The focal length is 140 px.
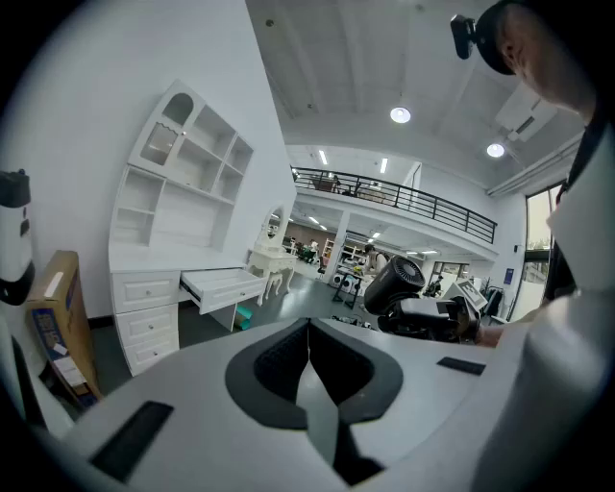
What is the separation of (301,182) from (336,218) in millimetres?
1951

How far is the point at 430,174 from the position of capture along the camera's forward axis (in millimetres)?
3834

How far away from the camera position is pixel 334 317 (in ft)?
7.374

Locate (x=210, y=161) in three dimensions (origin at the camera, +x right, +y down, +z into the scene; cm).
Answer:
(-88.7, -79.0, 109.5)

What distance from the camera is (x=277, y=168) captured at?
2125mm

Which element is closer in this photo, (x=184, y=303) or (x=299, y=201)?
(x=184, y=303)

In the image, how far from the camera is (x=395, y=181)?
5.574 metres

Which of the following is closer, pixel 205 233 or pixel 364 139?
pixel 205 233

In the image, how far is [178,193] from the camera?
0.965 m

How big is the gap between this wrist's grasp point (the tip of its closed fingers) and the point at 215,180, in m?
1.390

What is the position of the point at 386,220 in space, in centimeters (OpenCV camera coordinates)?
(243.9, -79.3, 404.2)

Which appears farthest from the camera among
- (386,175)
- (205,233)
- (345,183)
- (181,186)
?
(386,175)

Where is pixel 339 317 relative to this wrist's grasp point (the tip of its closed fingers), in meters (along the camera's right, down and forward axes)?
(0.543, 1.123, 2.118)

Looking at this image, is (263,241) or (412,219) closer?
(263,241)

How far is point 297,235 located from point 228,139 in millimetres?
5937

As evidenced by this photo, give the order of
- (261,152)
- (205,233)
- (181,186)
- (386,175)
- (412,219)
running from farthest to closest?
(386,175), (412,219), (261,152), (205,233), (181,186)

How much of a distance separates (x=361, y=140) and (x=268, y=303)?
210.41 inches

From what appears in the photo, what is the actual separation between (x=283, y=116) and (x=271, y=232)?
4.906 metres

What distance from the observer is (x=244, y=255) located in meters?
2.063

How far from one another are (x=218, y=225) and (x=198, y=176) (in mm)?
535

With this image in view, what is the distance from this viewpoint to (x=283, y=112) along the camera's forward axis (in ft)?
13.807

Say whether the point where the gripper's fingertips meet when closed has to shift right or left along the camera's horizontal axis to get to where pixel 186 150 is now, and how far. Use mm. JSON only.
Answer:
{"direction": "left", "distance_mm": 1019}

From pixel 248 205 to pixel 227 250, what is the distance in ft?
2.143

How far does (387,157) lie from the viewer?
4738 mm

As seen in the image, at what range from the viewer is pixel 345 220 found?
14.444 ft

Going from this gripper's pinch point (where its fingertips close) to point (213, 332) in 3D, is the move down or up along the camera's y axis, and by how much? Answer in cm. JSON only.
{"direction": "down", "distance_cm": 81.1}

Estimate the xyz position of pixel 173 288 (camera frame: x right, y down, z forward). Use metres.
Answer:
(-0.784, 0.250, 0.662)
